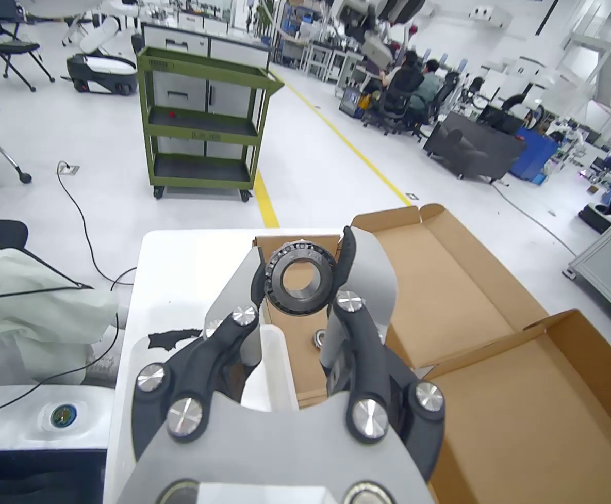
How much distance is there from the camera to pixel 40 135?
1617mm

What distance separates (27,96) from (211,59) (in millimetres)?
2304

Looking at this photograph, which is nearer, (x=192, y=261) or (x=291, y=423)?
(x=291, y=423)

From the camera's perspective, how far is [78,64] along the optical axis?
83.85 inches

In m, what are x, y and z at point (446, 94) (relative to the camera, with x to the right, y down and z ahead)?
(2.282, -2.551, 3.946)

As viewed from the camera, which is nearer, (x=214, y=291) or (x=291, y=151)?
(x=214, y=291)

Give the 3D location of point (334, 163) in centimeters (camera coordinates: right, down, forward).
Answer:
(30.1, -95.8, 268.9)

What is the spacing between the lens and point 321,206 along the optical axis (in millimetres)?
1984

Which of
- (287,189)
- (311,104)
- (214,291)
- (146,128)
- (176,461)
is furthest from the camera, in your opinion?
(311,104)

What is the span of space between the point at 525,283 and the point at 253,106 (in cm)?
259.9

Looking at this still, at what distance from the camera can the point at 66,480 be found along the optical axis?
42.5 centimetres

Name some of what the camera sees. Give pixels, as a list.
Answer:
- dark ring-shaped bearing (301,284)

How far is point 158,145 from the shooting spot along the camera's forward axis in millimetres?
1574

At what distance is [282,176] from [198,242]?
1.707 metres

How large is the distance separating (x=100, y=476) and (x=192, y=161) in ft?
5.398

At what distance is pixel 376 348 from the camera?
74 mm

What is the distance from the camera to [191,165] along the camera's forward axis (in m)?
1.588

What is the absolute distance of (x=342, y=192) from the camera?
2.264 m
